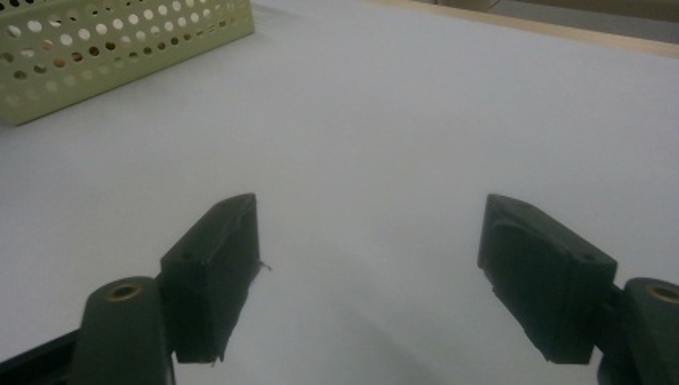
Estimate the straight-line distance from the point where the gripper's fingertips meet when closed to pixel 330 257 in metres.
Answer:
0.074

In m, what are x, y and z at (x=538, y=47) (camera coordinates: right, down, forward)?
(0.198, -0.144, 0.342)

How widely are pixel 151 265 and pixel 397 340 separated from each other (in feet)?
0.436

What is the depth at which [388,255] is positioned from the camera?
0.179m

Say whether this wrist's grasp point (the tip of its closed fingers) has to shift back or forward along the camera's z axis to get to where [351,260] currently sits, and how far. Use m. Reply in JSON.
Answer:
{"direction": "forward", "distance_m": 0.066}

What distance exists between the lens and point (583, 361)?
0.070 metres

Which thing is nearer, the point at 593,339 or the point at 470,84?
the point at 593,339

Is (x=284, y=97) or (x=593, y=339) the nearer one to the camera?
(x=593, y=339)

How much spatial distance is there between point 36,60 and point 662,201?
1.513 feet

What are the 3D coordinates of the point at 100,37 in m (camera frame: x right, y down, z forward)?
(-0.220, -0.142, 0.317)

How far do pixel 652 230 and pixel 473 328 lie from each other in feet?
0.374

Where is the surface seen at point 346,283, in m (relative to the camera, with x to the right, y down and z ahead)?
(0.004, 0.044, 0.169)

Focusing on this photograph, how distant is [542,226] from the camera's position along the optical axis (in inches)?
3.01

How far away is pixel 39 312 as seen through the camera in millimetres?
170

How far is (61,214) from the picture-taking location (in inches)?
8.65

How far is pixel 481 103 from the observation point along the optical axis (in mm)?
276

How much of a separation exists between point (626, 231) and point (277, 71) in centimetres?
30.3

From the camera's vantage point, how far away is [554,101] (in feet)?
0.882

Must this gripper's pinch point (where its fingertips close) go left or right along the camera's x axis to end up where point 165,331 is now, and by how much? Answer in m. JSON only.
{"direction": "left", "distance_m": 0.036}

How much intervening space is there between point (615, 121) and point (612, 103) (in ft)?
0.081

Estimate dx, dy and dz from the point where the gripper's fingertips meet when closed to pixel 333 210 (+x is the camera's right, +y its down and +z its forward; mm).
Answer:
(-12, 4, 92)

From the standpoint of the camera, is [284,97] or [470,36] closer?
[284,97]

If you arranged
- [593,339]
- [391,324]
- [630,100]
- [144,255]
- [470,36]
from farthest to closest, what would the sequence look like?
[470,36], [630,100], [144,255], [391,324], [593,339]

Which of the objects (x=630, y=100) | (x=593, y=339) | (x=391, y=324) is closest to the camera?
(x=593, y=339)

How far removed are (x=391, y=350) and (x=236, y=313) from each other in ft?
0.288

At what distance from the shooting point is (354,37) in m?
0.395

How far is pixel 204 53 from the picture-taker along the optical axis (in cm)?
39.3
